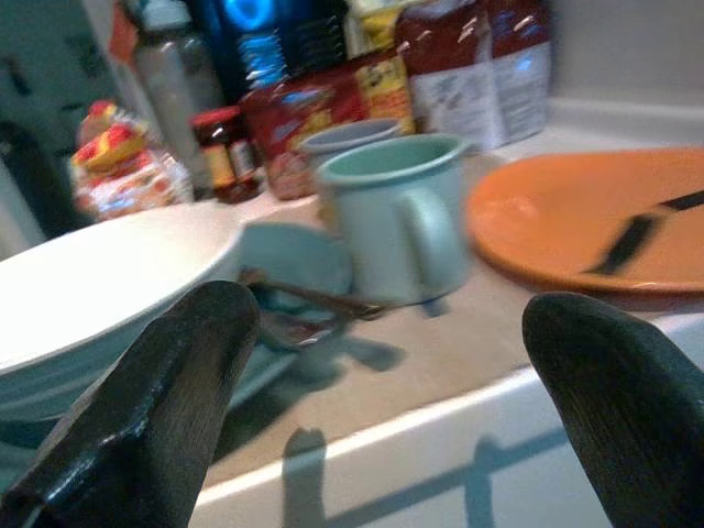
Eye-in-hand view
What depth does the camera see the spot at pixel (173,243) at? It's about 24.8 centimetres away.
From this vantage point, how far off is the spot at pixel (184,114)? The camera is 52.8 centimetres from the spot at pixel (184,114).
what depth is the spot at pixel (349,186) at Approximately 22.1 centimetres.
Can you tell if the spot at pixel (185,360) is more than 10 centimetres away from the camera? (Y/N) N.
